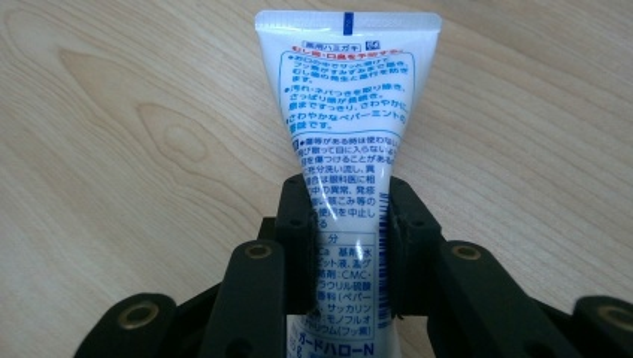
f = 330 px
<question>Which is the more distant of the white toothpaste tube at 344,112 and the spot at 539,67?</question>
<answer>spot at 539,67</answer>
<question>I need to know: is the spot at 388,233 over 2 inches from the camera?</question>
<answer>Yes.</answer>
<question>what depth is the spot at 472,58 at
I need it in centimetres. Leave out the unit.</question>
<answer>14.6</answer>
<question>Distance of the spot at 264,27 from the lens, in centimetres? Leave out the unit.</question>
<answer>10.0</answer>
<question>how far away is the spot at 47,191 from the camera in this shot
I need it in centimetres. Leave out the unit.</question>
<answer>15.8</answer>
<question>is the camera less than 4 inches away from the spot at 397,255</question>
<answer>Yes.</answer>
